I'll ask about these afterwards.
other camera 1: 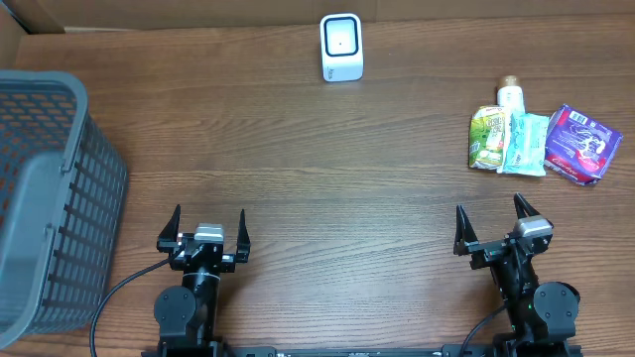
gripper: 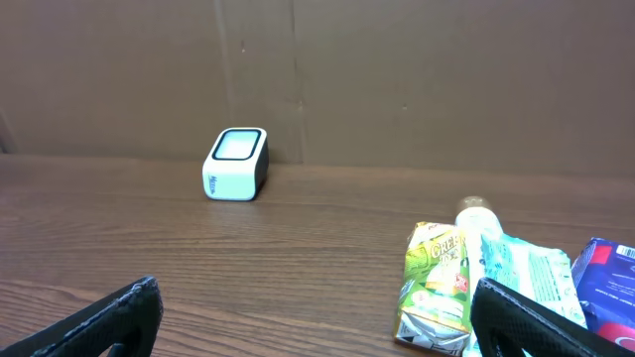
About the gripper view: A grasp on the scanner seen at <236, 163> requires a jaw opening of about 10.9 cm.
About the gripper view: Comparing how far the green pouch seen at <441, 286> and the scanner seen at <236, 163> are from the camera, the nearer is the green pouch.
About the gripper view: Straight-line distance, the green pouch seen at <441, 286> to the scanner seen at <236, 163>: 35.5 cm.
